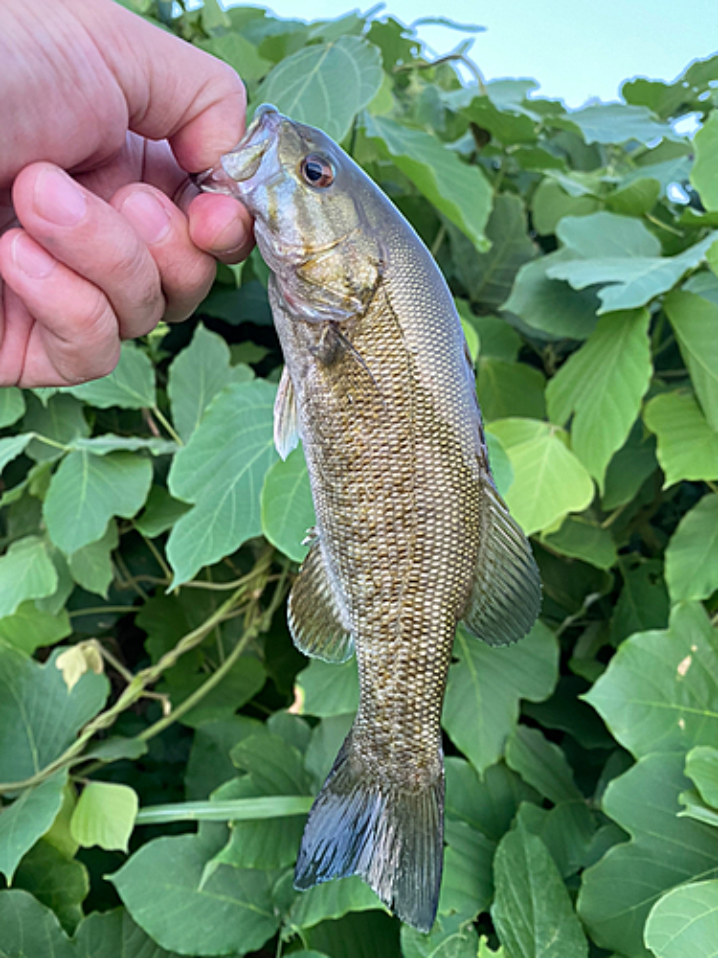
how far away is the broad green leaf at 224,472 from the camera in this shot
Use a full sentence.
Along the camera's viewing axis, the broad green leaf at 224,472 is 47.7 cm out.

